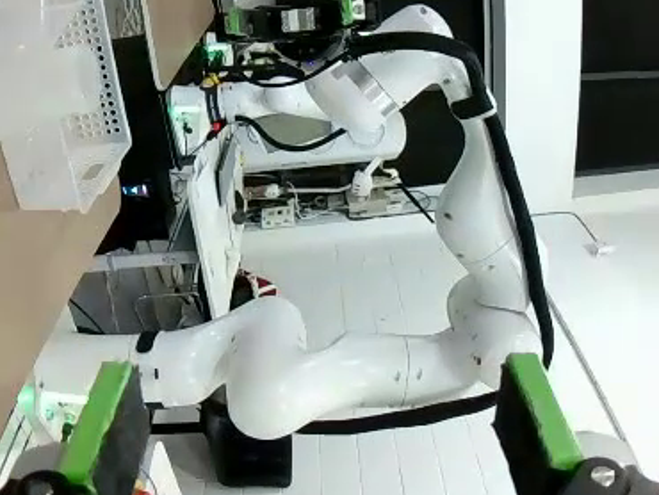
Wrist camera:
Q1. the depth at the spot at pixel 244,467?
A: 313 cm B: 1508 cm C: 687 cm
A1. A

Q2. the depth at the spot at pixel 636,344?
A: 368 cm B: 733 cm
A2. A

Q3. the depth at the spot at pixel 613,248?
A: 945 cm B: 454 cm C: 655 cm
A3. B

